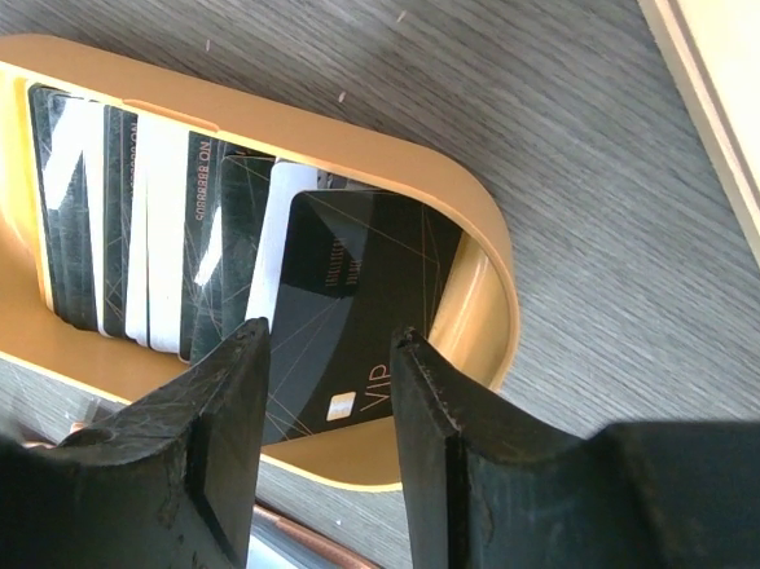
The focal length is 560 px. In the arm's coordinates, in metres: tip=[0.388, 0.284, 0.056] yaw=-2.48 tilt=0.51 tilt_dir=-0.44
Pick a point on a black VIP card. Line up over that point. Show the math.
Black VIP card: pixel (355, 285)
Where the gripper would land: (343, 305)
Gap right in the image: about 0.004 m
Gap up in the image: about 0.006 m
Image right, in the arm's axes = (cos(yaw), sin(yaw)) = (cos(-2.48), sin(-2.48)) = (-0.789, -0.614)
Image up, in the arm's axes = (-sin(yaw), cos(yaw)) = (0.614, -0.789)
Move = gap right * image right + gap up * image up = 0.004 * (-0.789, -0.614) + 0.006 * (0.614, -0.789) = (0.001, -0.007) m
Target = tip + move = (0.388, 0.284) + (0.001, -0.007) = (0.389, 0.277) m
Distance to move = sqrt(0.001^2 + (-0.007)^2) = 0.007 m
Lined up before moving (within 0.02 m)? 0.007 < 0.02, so yes
